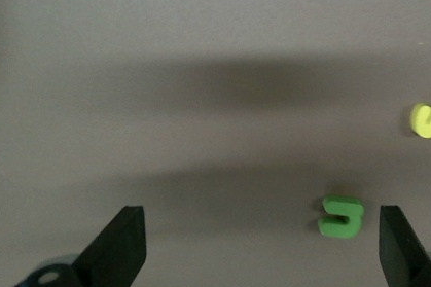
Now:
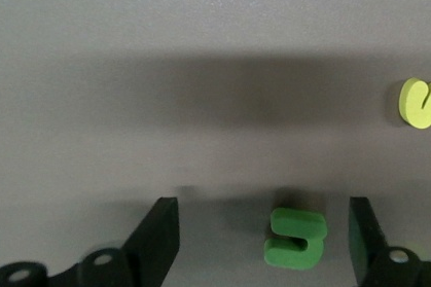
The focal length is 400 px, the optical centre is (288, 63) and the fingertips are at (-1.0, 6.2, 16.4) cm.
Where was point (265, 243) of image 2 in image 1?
[320, 220]
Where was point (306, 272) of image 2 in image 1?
[350, 239]
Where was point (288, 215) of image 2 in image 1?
[336, 199]
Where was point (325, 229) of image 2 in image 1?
[362, 209]
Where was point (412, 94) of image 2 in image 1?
[420, 114]
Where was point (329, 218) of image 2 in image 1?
[364, 201]
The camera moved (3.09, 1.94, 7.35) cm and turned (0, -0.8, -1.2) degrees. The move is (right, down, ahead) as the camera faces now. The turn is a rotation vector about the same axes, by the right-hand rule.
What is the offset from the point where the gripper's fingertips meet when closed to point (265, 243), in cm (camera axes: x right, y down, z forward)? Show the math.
Match in image 1: (320, 220)
Lens distortion: small
Corrected for the turn = (320, 220) rotated by (0, 0.8, 1.2) degrees = (322, 221)
Disparity in x = 322 - 265 = 57 px
Pixels from centre = 322 - 288 = 34 px
Depth = (focal length * move right - pixels from centre * move ahead) / disparity = (400 * 3.09 - 34 * 7.35) / 57 = (1236 - 249.9) / 57 = 986.1 / 57 = 17.3 cm
Right of the camera = (x - centre x) * depth / focal length = (265 - 288) * 17.3 / 400 = -1.0 cm
Down from the camera = (y - centre y) * depth / focal length = (243 - 63) * 17.3 / 400 = 7.8 cm
Offset = (right, down, depth) - fingertips = (-1.0, 7.8, 17.3) - (-1.0, 6.2, 16.4) = (0.0, 1.6, 0.9) cm
Between the fingers? maybe
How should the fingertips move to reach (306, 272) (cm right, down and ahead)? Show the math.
Match in image 1: (350, 239)
Lens distortion: small
Corrected for the turn = (350, 239) rotated by (0, 0.8, 1.2) degrees = (352, 241)
Disparity in x = 352 - 306 = 46 px
Pixels from centre = 352 - 288 = 64 px
Depth = (focal length * move right - pixels from centre * move ahead) / disparity = (400 * 3.09 - 64 * 7.35) / 46 = (1236 - 470.4) / 46 = 765.6 / 46 = 16.6 cm
Right of the camera = (x - centre x) * depth / focal length = (306 - 288) * 16.6 / 400 = 0.7 cm
Down from the camera = (y - centre y) * depth / focal length = (272 - 63) * 16.6 / 400 = 8.7 cm
Offset = (right, down, depth) - fingertips = (0.7, 8.7, 16.6) - (-1.0, 6.2, 16.4) = (1.7, 2.5, 0.2) cm
Between the fingers? no
